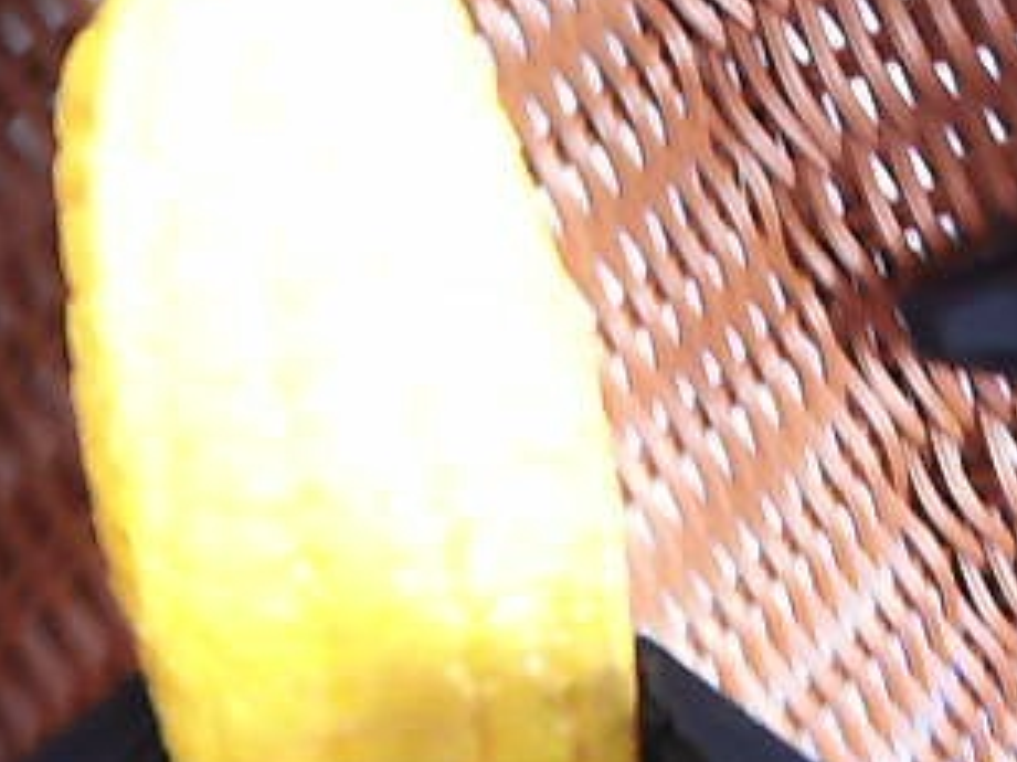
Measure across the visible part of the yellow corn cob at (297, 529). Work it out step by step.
True span ≈ 3.9 cm
Endpoints: (108, 558), (619, 481)
Apparent span = √((619 − 108)² + (558 − 481)²) = 517 px
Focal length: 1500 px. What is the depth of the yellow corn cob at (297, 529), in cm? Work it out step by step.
Depth = focal length × true span / apparent span = 1500 × 3.9 / 517 = 11.3 cm
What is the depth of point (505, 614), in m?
0.111
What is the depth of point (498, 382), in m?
0.110
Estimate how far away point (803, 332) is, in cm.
20.9
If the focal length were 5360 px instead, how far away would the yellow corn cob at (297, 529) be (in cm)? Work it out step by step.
Depth = focal length × true span / apparent span = 5360 × 3.9 / 517 = 40.4 cm
